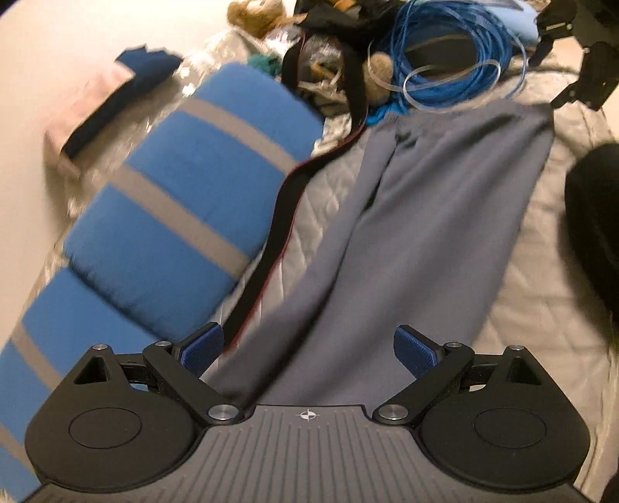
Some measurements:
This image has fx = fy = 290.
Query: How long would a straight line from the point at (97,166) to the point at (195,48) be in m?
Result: 0.412 m.
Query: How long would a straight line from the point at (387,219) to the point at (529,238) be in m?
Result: 0.158 m.
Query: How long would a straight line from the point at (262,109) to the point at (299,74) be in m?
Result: 0.131 m.
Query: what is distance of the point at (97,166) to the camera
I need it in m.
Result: 0.487 m.
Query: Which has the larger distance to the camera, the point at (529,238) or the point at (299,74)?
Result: The point at (299,74).
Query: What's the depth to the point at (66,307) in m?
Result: 0.379 m.
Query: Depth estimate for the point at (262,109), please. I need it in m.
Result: 0.544 m.
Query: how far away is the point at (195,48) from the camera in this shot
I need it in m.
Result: 0.580 m.
